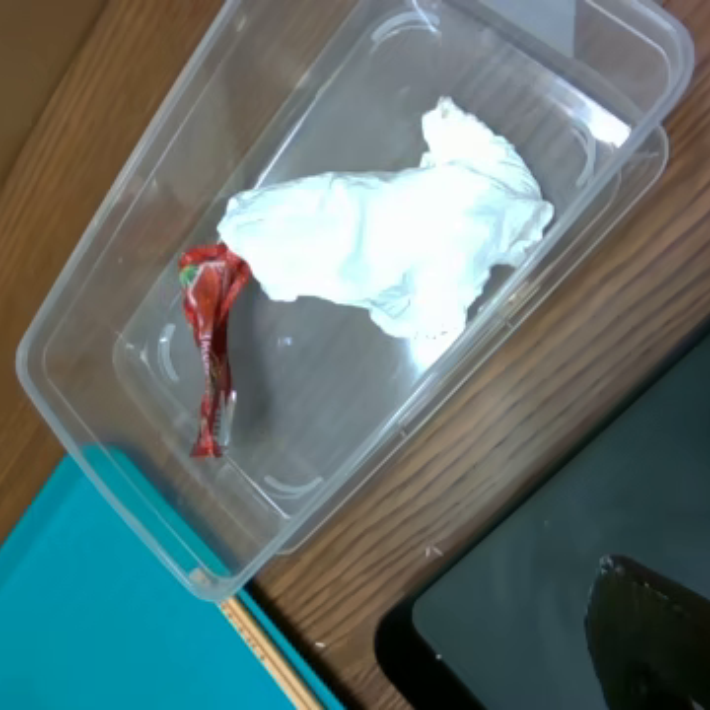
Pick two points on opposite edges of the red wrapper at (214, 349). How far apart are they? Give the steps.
Physical size ≈ 13.1 cm
Edges: (214, 245), (214, 456)
Apparent size = 456 − 245 = 211 px
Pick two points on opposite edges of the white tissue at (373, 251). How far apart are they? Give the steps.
Physical size ≈ 15.8 cm
Edges: (272, 299), (533, 178)
Apparent size = √((533 − 272)² + (299 − 178)²) = 288 px
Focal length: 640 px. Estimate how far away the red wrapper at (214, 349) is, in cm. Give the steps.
Distance = focal length × physical size / apparent size = 640 × 13.1 / 211 = 39.7 cm
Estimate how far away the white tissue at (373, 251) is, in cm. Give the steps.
Distance = focal length × physical size / apparent size = 640 × 15.8 / 288 = 35.1 cm
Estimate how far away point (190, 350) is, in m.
0.434
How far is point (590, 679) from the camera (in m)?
0.332
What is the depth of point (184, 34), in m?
0.434
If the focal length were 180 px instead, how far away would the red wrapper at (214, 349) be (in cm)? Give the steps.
Distance = focal length × physical size / apparent size = 180 × 13.1 / 211 = 11.2 cm
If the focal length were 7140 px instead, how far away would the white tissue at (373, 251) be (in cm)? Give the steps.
Distance = focal length × physical size / apparent size = 7140 × 15.8 / 288 = 391.7 cm
